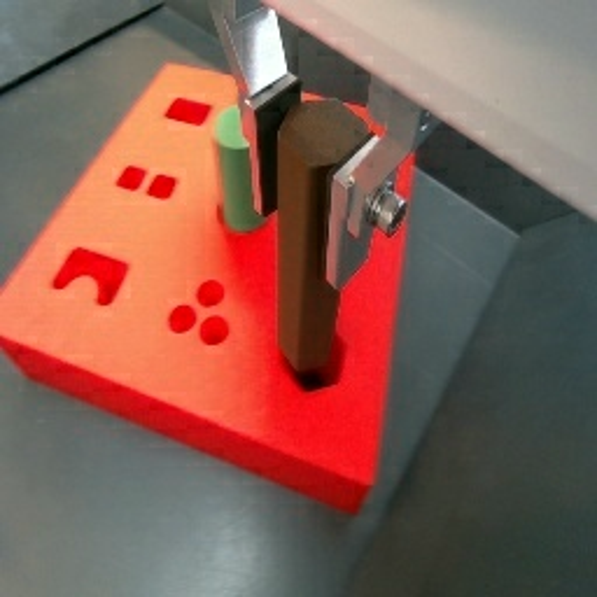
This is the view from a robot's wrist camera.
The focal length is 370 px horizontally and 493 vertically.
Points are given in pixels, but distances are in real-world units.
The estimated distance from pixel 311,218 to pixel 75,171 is 30.3 cm.
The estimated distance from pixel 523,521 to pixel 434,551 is 4.1 cm.
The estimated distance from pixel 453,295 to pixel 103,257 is 25.3 cm.
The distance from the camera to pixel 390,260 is 23.3 cm.
